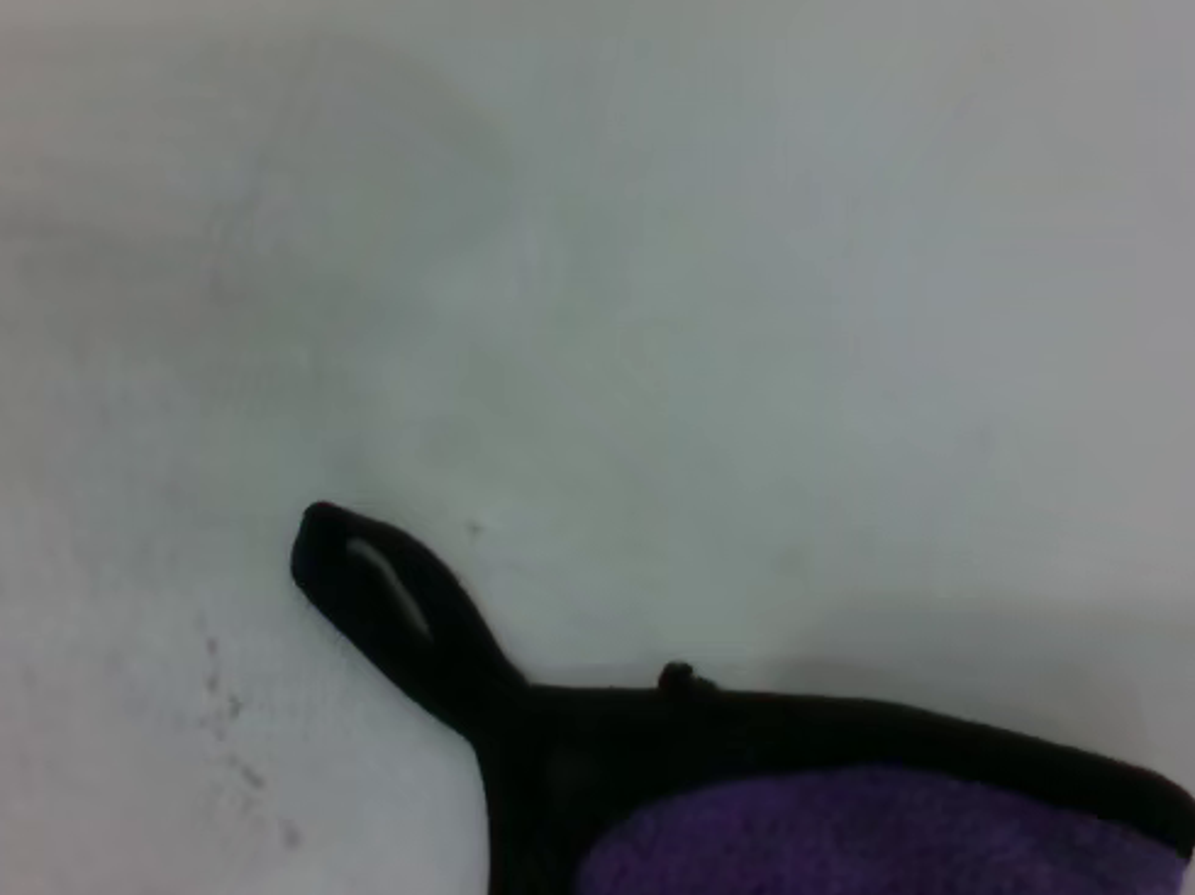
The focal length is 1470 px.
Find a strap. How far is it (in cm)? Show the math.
Location: (362, 571)
Edge pixels: (306, 512), (511, 717)
Size in the image = √((511 − 306)² + (717 − 512)²) = 290 px
True size ≈ 4.8 cm
Distance from the camera = focal length × true size ÷ size in the image = 1470 × 4.8 ÷ 290 = 24.3 cm
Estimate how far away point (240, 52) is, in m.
0.26
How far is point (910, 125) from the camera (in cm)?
27.4
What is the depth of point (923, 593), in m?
0.25
